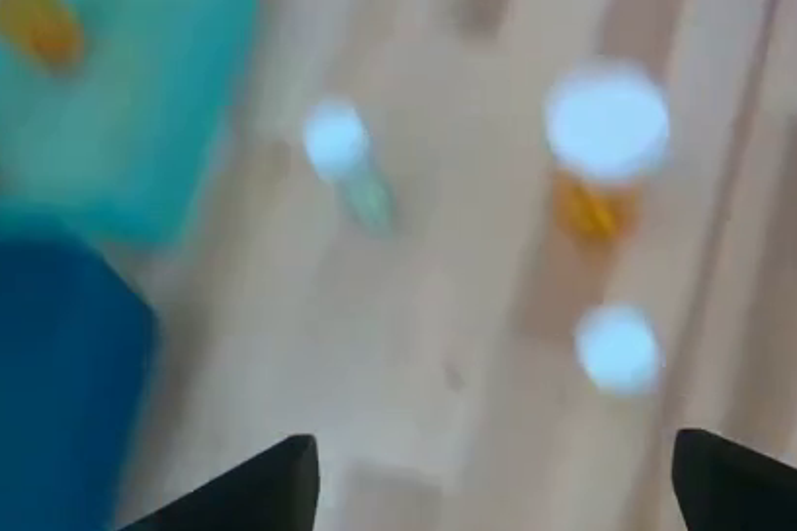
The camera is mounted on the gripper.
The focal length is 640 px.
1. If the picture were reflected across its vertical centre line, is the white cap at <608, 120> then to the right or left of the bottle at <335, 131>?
left
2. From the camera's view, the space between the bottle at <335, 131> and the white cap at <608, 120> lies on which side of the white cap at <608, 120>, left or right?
left
